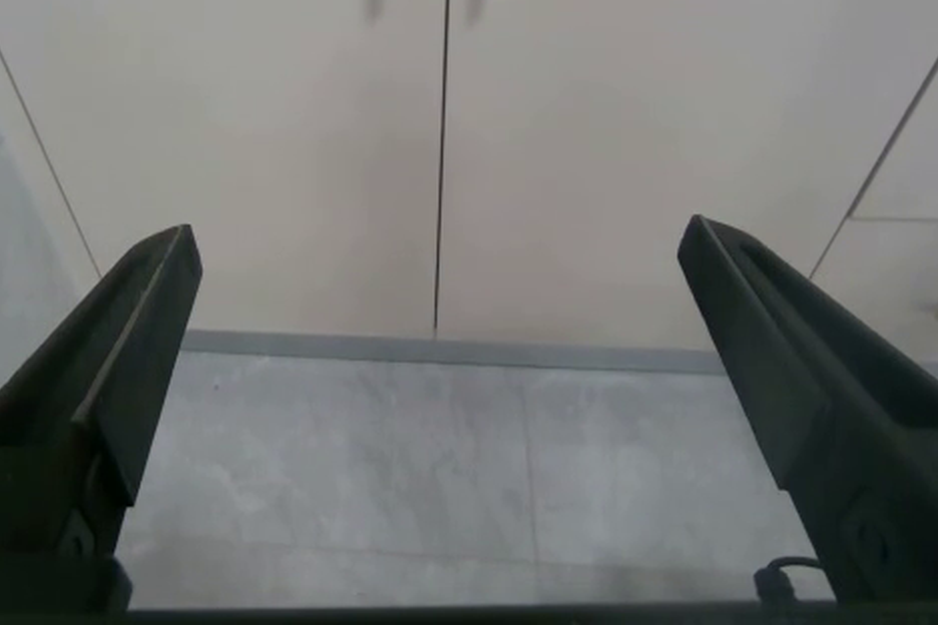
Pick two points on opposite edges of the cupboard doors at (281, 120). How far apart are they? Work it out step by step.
Physical span: about 38.0 cm
Opposite edges: (35, 120), (437, 120)
Apparent span = 437 - 35 = 402 px
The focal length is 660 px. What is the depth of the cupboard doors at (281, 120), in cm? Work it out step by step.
Depth = focal length * physical span / apparent span = 660 * 38.0 / 402 = 62.4 cm
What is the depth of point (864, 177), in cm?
59.6
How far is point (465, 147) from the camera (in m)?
0.608
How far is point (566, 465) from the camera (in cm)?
79.5
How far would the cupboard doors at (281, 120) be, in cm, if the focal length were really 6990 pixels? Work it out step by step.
Depth = focal length * physical span / apparent span = 6990 * 38.0 / 402 = 660.7 cm
